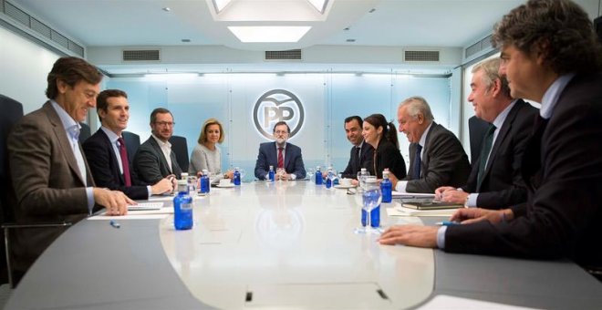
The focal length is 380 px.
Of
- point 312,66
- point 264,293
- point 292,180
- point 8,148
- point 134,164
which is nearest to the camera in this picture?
point 264,293

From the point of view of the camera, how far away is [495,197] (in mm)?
1774

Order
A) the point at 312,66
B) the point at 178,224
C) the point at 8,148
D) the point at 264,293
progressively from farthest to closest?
the point at 312,66
the point at 8,148
the point at 178,224
the point at 264,293

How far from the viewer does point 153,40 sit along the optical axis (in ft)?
19.2

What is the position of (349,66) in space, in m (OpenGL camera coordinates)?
(0.83, 1.52, -6.48)

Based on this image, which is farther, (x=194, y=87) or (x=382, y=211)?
(x=194, y=87)

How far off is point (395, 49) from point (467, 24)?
4.47 feet

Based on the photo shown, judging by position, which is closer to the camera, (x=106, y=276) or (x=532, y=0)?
(x=106, y=276)

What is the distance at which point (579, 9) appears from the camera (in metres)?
1.13

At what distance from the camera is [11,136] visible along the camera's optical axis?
5.84 ft

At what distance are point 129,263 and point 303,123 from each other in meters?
6.00

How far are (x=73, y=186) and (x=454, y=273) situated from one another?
1839 mm

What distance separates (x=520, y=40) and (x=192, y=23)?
2679mm

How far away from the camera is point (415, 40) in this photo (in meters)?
5.97

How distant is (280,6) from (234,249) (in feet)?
7.69

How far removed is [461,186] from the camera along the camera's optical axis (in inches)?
106

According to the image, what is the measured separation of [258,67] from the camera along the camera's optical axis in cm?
655

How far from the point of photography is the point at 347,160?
7.10m

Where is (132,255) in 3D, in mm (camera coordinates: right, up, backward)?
(-520, -311, -1174)

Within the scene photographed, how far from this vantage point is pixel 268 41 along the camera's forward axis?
374cm

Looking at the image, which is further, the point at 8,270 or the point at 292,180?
the point at 292,180

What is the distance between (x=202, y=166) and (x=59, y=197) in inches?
105

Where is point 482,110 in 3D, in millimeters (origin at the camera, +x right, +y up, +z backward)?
(1022, 250, -2146)
